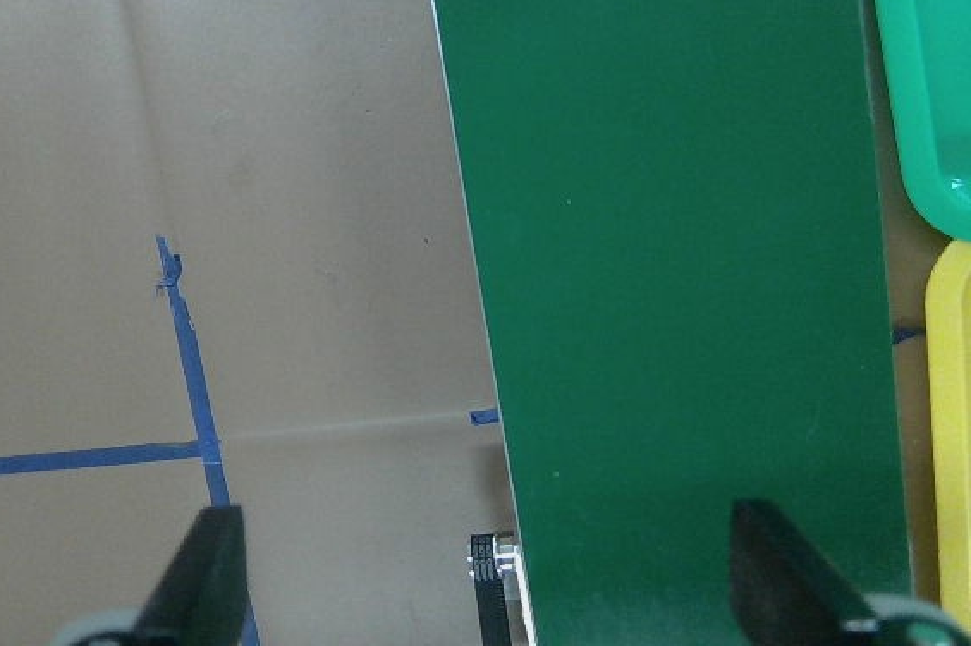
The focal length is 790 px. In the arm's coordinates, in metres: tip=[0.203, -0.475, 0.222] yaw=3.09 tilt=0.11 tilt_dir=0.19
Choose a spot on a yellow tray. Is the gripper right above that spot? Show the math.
Yellow tray: at (946, 341)
Spot straight below the gripper: (498, 336)
Gap right in the image ~ 0.187 m
Gap up in the image ~ -0.011 m
Image right, in the arm's axes = (cos(yaw), sin(yaw)) = (cos(3.09), sin(3.09)) = (-0.999, 0.052)
Image up, in the arm's axes = (-sin(yaw), cos(yaw)) = (-0.052, -0.999)
Move = gap right * image right + gap up * image up = 0.187 * (-0.999, 0.052) + (-0.011) * (-0.052, -0.999) = (-0.186, 0.021) m
Target = tip + move = (0.203, -0.475) + (-0.186, 0.021) = (0.017, -0.454) m
Distance to move = sqrt((-0.186)**2 + 0.021**2) = 0.187 m
Lined up (within 0.02 m)? 0.187 >= 0.02, so no
